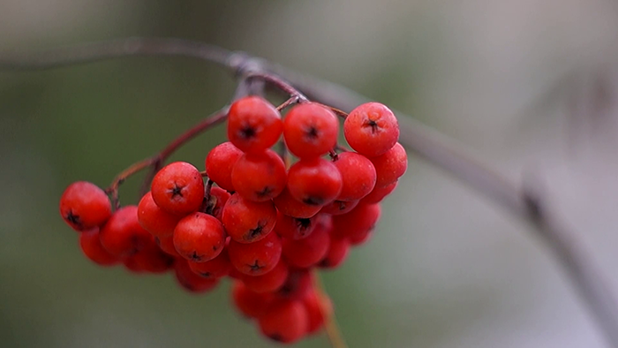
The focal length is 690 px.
Q1. narrower than 13 cm, the cluster of red berries at (256,210)? Write 1 for yes and 0 for no.
A1. 1

Q2. Measure how far the cluster of red berries at (256,210) and the ripe red fruit at (253,124) are from each other. Use centimetres.
A2. 1.5 cm.

